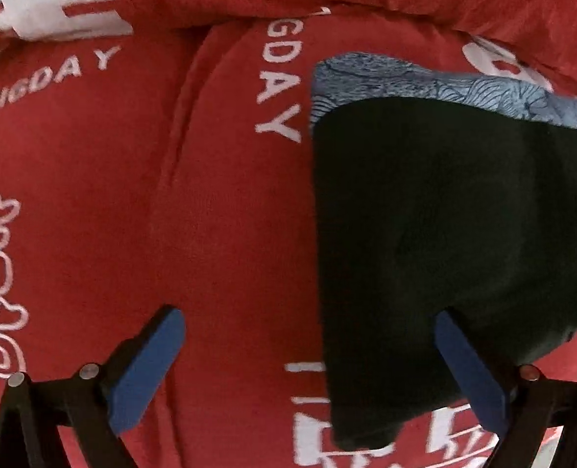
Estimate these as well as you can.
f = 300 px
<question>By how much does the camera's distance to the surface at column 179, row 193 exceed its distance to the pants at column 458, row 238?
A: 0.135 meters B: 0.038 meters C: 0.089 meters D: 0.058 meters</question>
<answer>C</answer>
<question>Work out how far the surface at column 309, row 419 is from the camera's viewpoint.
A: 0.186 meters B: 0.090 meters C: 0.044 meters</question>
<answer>A</answer>
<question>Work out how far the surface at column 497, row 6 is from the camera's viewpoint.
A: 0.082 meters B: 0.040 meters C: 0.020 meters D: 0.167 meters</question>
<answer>D</answer>
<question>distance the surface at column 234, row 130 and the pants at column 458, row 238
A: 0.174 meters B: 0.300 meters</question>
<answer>A</answer>
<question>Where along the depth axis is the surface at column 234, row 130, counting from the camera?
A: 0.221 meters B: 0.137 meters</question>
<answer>A</answer>
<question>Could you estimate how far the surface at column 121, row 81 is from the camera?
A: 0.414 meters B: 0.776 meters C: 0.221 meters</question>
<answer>C</answer>
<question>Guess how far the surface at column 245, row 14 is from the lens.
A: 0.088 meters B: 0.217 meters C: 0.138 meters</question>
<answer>B</answer>
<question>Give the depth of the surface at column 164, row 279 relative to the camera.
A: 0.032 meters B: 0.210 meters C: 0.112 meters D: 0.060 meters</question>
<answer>B</answer>
